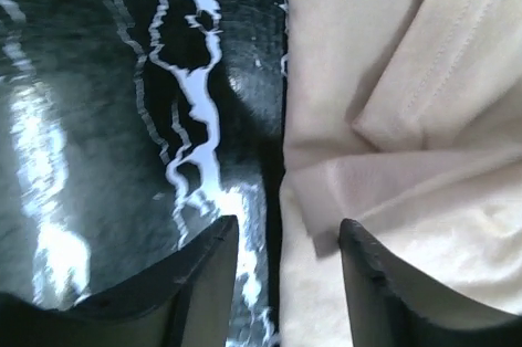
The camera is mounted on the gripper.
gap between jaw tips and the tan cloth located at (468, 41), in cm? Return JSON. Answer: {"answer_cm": 9.9}
